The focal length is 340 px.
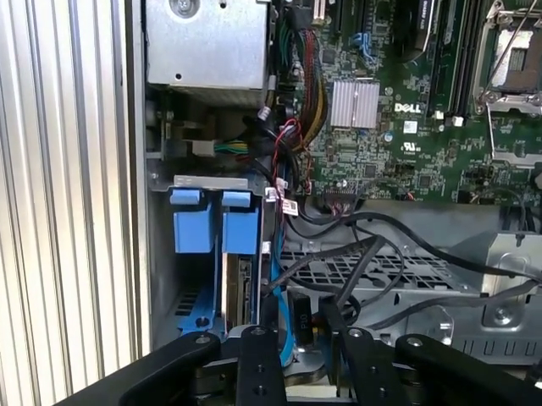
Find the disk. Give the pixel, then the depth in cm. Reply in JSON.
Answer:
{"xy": [243, 292], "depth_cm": 22.1}

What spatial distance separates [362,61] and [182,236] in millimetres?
238

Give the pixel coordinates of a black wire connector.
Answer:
(301,320)

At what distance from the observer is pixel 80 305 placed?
1.209 ft

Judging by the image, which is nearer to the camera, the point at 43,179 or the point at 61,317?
the point at 43,179

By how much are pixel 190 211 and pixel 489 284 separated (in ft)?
0.84

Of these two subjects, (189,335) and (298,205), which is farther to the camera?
(298,205)

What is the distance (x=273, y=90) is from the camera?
31.6 cm

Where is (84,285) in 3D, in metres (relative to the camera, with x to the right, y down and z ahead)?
(-0.204, 0.086, 0.365)

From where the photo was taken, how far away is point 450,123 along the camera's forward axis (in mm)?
316

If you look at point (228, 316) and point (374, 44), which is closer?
point (228, 316)

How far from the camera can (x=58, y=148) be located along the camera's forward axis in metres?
0.34

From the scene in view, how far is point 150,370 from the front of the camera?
0.09 meters

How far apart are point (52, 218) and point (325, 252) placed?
11.46 inches

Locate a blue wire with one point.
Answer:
(275,288)

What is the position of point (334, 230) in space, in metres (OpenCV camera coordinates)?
(0.070, 0.025, 0.363)

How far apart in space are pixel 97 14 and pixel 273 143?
0.713ft

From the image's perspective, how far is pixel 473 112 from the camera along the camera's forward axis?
1.087 ft

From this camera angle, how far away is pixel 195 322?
0.826 feet

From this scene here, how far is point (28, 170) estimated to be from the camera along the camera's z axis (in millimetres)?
339
